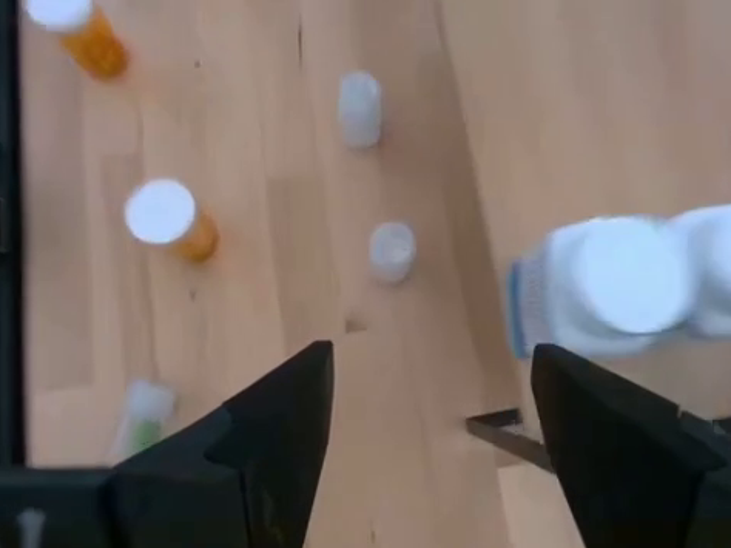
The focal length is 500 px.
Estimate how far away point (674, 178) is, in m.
0.258
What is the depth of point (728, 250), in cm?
16.6
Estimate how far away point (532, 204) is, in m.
0.252
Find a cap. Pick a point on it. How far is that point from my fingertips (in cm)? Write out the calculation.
Where the fingertips would meet: pixel (439, 363), depth ≈ 10.9 cm
Cap: pixel (161, 207), depth ≈ 32.6 cm
Ahead = object depth − fingertip depth = 32.6 − 10.9 = 21.7 cm
Right of the fingertips ≈ -16.0 cm
Down from the fingertips ≈ -6.4 cm
Distance = √(ahead² + right² + down²) = √(21.7² + (-16.0)² + (-6.4)²) = 27.7 cm
